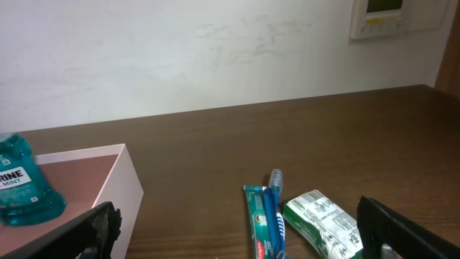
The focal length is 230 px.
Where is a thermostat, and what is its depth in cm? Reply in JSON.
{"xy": [381, 15], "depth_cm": 53.2}
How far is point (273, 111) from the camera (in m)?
0.578
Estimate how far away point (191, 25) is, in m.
0.529
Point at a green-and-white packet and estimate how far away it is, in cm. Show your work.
Location: (317, 218)
Opposite edges: (310, 243), (343, 211)
Size in the image = √((343 − 310)² + (243 − 211)²) = 46 px
True size ≈ 5.2 cm
Depth = focal length × true size / size in the image = 230 × 5.2 / 46 = 26.0 cm
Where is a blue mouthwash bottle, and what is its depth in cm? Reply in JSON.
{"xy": [32, 204], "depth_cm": 31.0}
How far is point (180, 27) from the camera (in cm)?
53.0
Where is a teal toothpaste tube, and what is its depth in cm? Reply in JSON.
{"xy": [254, 191], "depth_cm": 32.8}
